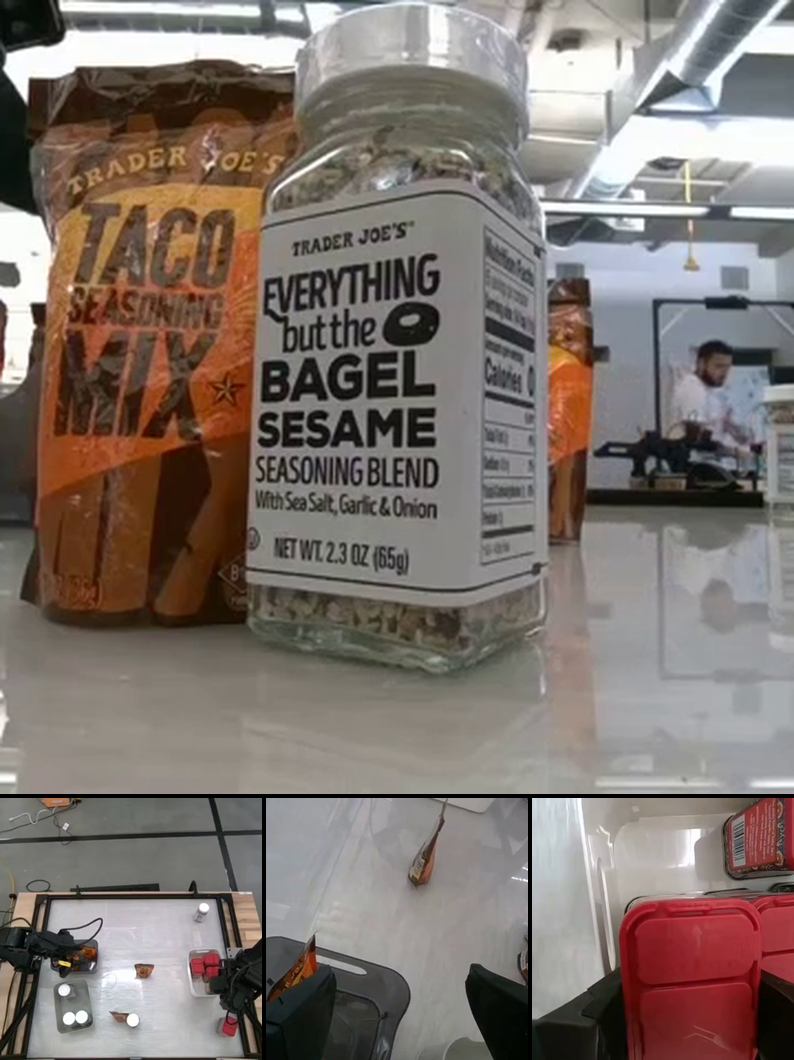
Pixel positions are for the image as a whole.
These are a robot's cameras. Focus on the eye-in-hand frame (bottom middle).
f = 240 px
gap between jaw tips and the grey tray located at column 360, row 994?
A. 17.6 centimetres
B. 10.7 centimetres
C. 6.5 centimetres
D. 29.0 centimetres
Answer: A.
